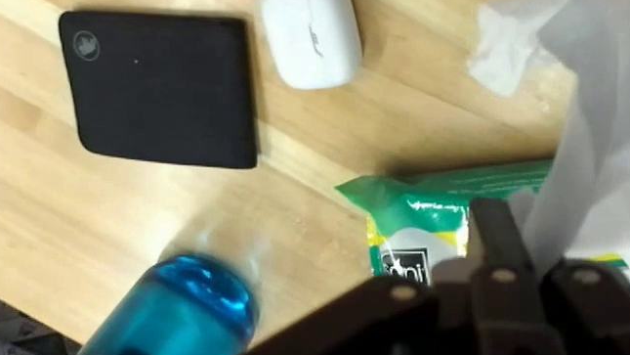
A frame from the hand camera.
Input: Let me know the depth of the surface at column 170, row 289. Measure in millimetres. No need to be exact. Answer in JSON.
Output: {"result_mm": 486}
Input: Estimate the distance from the camera to the surface at column 2, row 280. Measure in millimetres. No need to be exact. Answer in JSON.
Output: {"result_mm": 608}
Input: Tell which is farther away: the surface at column 217, row 55 or the surface at column 111, row 299. Answer in JSON.
Output: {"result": "surface at column 111, row 299"}
